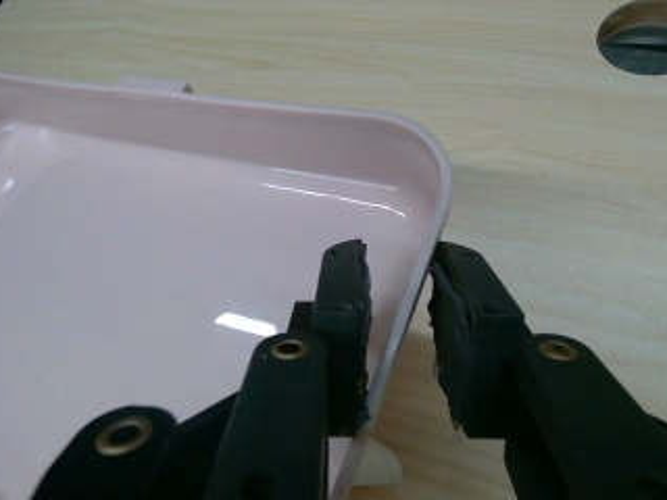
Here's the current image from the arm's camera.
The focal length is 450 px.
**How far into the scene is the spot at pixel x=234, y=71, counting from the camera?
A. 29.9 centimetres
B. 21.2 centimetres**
A

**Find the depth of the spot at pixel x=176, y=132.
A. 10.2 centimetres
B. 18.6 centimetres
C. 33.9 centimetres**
B

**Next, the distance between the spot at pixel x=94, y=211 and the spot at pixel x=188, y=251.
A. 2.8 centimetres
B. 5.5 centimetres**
B

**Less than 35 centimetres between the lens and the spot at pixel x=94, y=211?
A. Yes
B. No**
A

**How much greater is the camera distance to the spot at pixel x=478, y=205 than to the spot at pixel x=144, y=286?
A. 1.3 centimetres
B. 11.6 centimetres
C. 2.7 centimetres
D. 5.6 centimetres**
C

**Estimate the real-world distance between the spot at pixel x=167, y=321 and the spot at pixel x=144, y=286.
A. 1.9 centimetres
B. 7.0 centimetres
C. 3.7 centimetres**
A

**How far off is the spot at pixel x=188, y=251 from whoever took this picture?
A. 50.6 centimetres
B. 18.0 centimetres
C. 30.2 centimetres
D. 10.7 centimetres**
B

